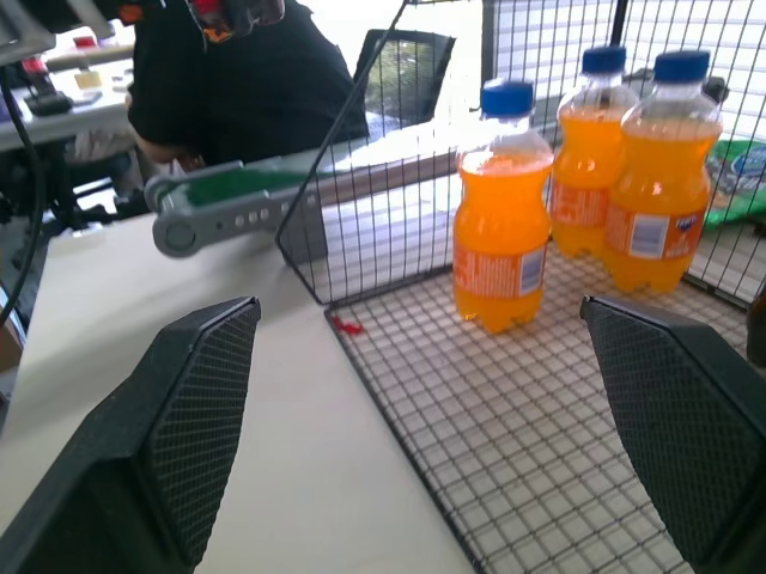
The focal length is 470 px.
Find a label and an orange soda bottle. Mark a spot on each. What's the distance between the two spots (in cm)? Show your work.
Label: at (642, 236), depth ≈ 32.8 cm
Orange soda bottle: at (589, 160), depth ≈ 36.1 cm
Gap in the image plane ≈ 6.5 cm
Depth gap = 36.1 − 32.8 = 3.3 cm
Distance = √(gap in the image plane² + depth gap²) = √(6.5² + 3.3²) = 7.3 cm
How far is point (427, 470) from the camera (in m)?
0.249
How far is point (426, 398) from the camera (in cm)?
29.4
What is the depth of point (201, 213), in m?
0.382
